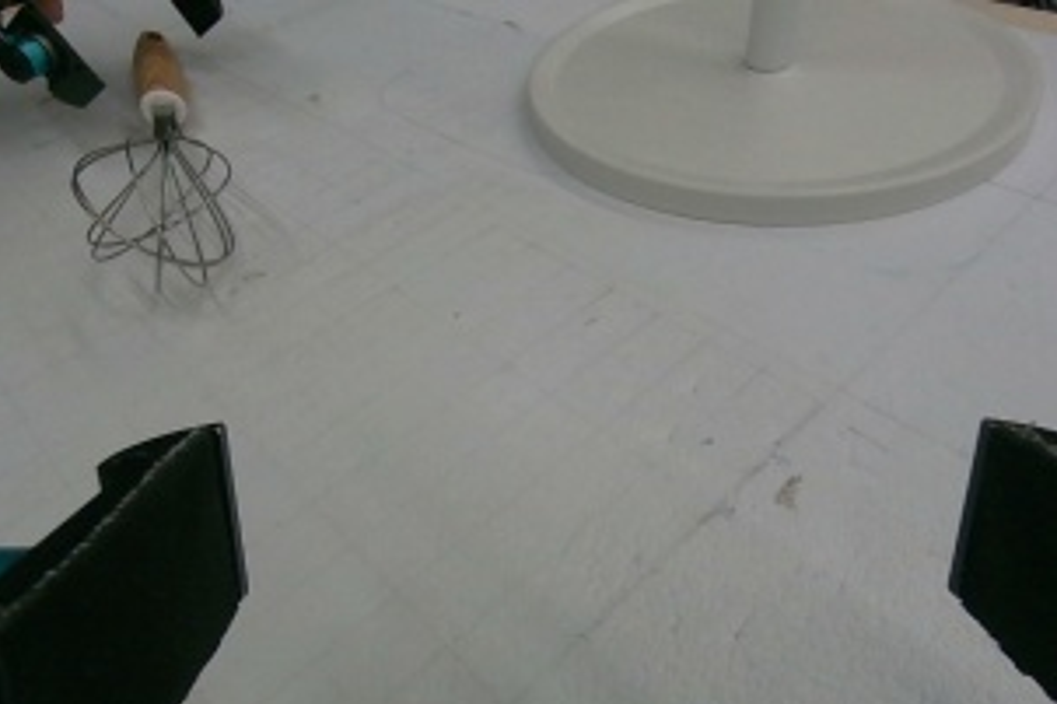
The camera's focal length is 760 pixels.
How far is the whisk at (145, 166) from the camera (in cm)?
33.1
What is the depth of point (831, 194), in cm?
25.7
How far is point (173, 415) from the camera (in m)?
0.234
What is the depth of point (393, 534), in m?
0.194
